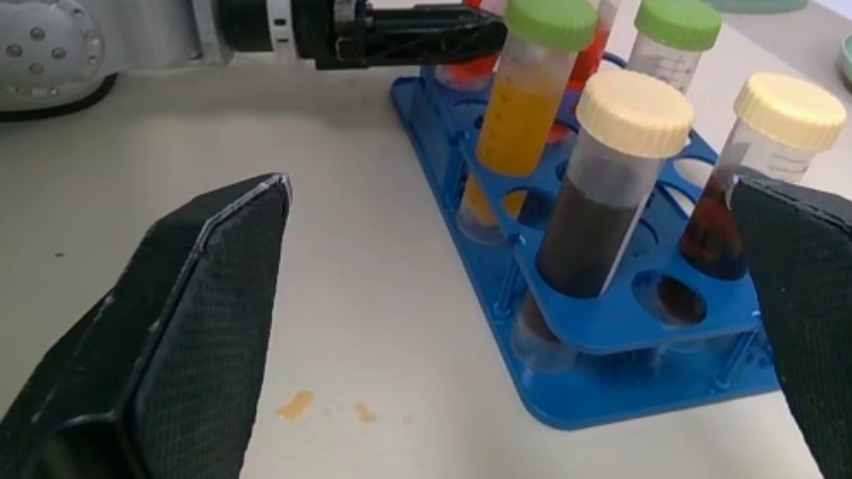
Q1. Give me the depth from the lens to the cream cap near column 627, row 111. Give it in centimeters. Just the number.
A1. 20.1

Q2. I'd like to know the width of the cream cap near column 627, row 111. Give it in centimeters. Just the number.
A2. 3.3

